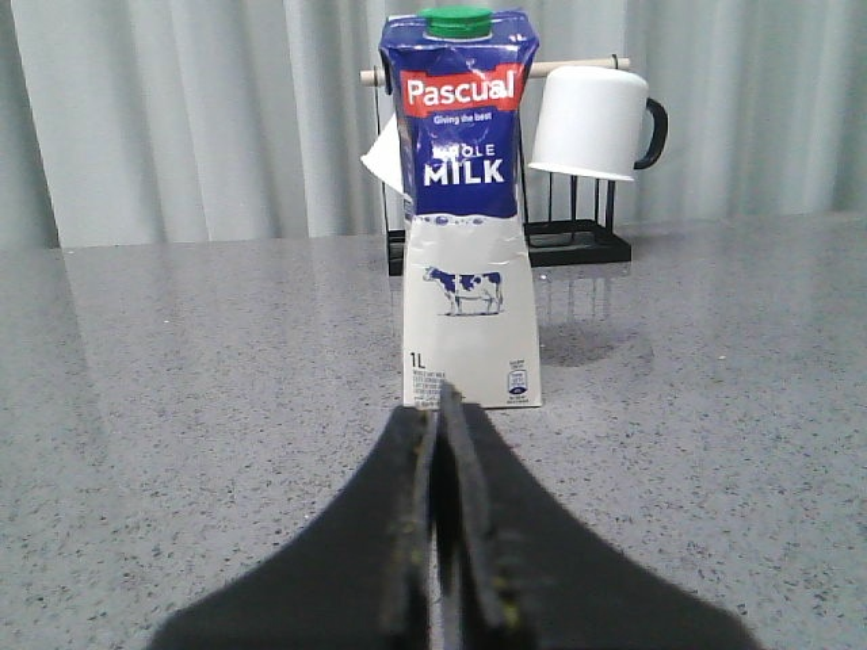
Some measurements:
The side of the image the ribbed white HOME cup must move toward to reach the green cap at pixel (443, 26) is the left.
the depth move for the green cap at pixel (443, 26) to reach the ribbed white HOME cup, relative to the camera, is farther
